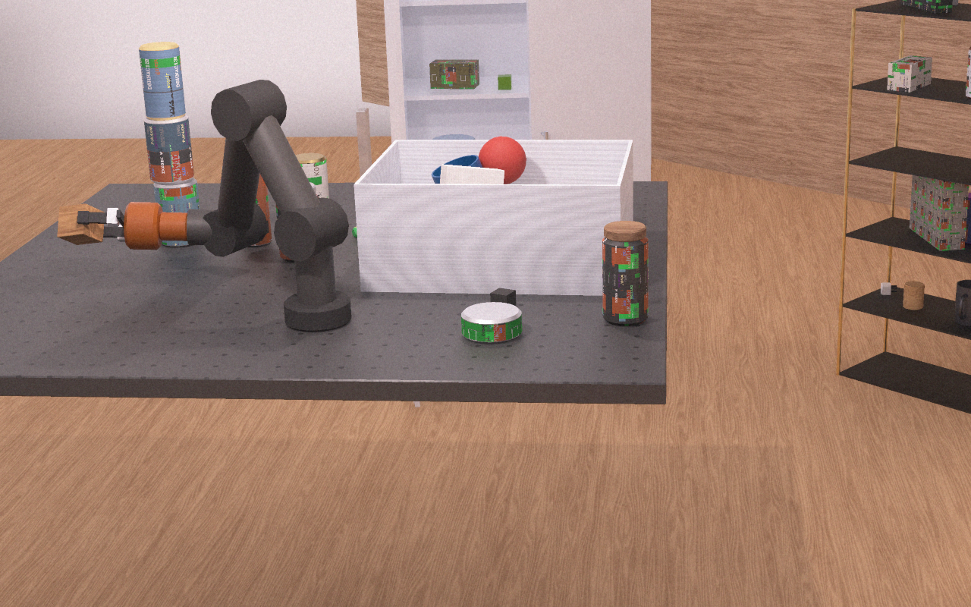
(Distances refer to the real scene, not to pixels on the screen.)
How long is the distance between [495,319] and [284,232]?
32.5cm

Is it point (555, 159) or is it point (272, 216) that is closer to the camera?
point (555, 159)

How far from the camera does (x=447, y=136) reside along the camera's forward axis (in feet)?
8.958

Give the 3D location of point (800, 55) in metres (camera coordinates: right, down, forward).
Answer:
(1.219, -0.958, 5.835)

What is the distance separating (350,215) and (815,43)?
3480 millimetres

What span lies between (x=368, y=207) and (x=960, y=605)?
1487 millimetres

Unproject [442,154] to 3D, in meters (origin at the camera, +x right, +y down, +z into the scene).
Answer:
(-0.072, -0.251, 2.539)

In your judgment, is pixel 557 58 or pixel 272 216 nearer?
pixel 272 216

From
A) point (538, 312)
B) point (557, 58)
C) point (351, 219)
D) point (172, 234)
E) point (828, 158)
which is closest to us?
point (538, 312)

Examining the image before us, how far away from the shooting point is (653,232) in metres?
2.574

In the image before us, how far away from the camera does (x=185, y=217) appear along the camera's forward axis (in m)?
2.378

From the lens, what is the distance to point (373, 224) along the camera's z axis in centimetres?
228.5

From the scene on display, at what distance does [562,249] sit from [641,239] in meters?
0.183

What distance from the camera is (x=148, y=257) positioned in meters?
2.537

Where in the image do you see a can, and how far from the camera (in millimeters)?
(162, 80), 2497 millimeters

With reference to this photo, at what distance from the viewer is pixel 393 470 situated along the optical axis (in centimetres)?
362.4

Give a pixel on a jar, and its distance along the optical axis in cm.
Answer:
(625,273), 210.2 cm

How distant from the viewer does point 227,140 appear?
7.171ft

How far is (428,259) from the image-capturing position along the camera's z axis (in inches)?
90.14
